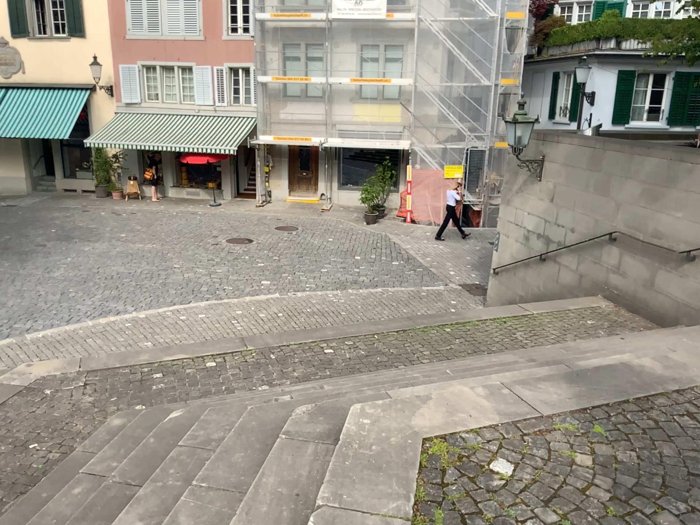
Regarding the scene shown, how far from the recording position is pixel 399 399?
280cm

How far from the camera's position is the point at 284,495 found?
2.31 metres

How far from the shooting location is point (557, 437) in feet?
8.34

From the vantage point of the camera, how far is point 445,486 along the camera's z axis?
219 centimetres

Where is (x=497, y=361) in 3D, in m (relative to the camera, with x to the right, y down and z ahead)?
(0.94, 0.60, 3.54)

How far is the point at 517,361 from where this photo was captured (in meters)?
3.44

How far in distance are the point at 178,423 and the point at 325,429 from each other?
4.00ft

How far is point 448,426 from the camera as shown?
258cm

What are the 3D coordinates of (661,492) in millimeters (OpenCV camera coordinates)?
(1211, 875, 2199)

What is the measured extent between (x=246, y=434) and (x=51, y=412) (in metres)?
2.72

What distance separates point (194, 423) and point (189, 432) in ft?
0.31

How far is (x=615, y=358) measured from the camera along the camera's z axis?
11.1 ft

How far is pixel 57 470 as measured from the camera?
12.1 feet

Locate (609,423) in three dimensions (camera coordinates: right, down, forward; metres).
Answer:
(1.22, 0.74, 2.65)

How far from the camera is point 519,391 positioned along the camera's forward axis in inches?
114
